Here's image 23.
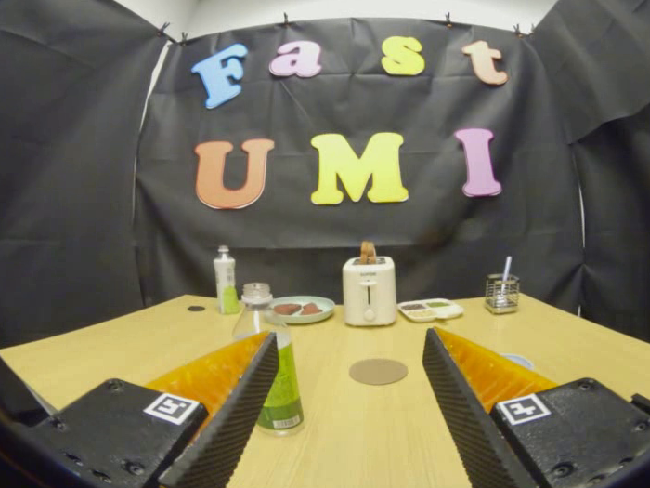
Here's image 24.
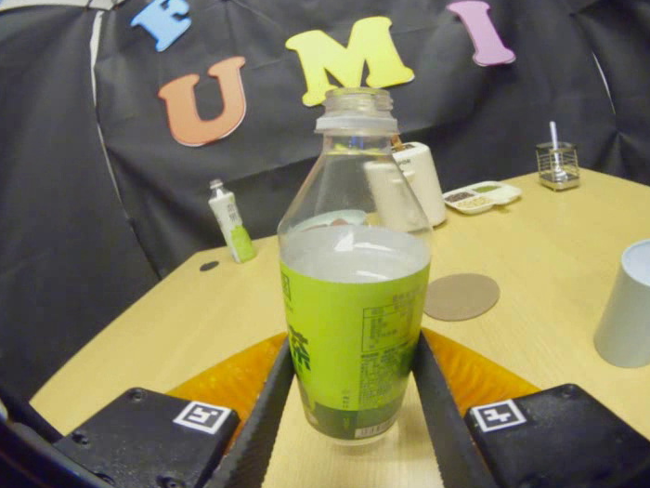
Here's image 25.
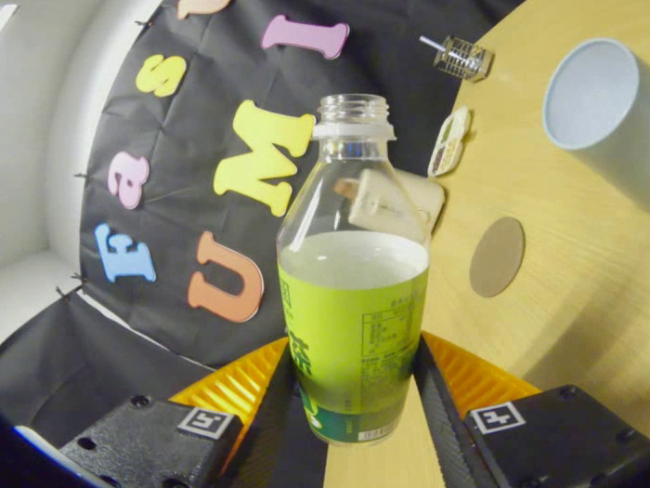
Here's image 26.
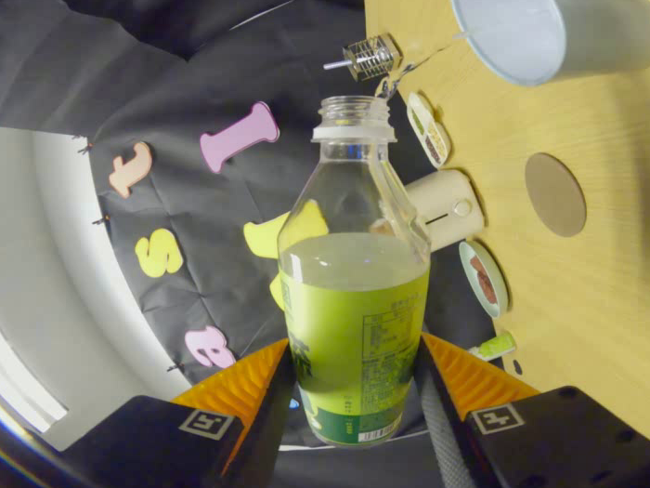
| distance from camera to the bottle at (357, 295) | 0.094 meters |
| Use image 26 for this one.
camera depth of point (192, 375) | 1.170 meters |
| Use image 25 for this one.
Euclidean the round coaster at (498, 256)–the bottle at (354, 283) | 0.301 meters |
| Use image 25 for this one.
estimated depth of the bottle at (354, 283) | 0.096 meters |
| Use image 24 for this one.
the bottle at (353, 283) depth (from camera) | 0.095 meters |
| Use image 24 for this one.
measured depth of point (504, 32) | 0.565 meters |
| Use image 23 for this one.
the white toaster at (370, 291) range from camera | 0.651 meters |
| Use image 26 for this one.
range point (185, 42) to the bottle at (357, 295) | 1.124 meters |
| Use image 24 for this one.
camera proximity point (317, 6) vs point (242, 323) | point (242, 323) |
